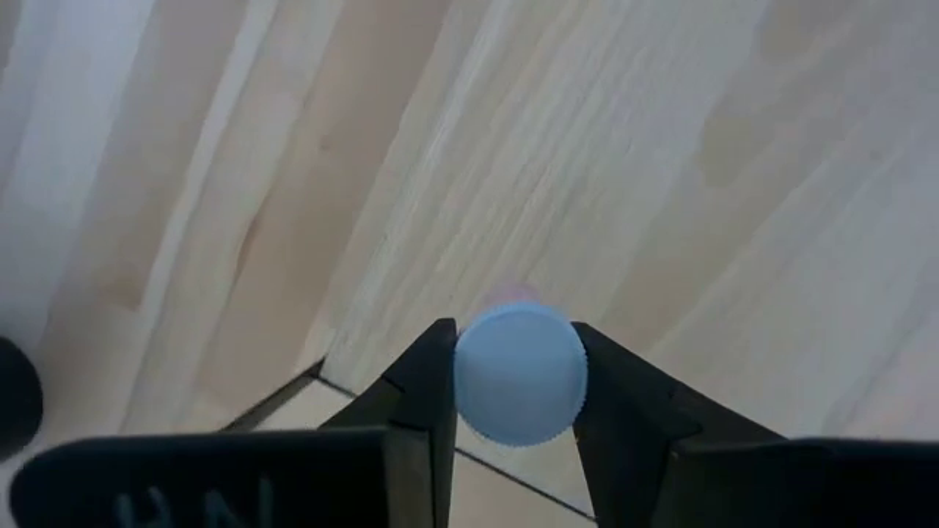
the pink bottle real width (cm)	2.7
